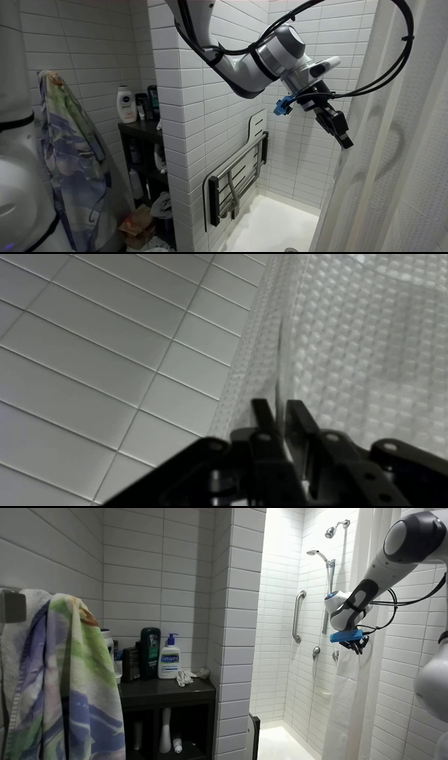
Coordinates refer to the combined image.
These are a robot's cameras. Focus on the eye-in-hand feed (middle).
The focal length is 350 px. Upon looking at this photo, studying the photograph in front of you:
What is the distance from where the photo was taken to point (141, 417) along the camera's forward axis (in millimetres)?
537

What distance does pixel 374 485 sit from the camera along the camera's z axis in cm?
9.4

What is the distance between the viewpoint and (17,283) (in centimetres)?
56.1

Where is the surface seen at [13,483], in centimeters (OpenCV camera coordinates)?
(-26.9, 13.3, 43.3)

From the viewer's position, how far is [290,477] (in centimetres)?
9.7

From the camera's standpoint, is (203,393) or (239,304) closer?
(203,393)

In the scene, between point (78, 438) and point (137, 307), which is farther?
point (137, 307)

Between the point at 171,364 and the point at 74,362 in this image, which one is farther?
the point at 171,364

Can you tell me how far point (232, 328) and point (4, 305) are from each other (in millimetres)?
393

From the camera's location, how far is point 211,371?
62.8 centimetres

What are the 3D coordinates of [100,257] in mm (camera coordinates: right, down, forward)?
(-231, -229, 647)

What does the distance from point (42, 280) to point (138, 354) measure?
0.20m

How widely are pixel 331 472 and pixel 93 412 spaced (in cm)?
46.3

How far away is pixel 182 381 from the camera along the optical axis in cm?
59.5

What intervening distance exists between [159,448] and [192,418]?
7.6cm

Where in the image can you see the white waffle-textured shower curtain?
[371,336]

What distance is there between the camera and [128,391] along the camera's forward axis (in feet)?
1.80

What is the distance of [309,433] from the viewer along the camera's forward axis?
0.448 ft
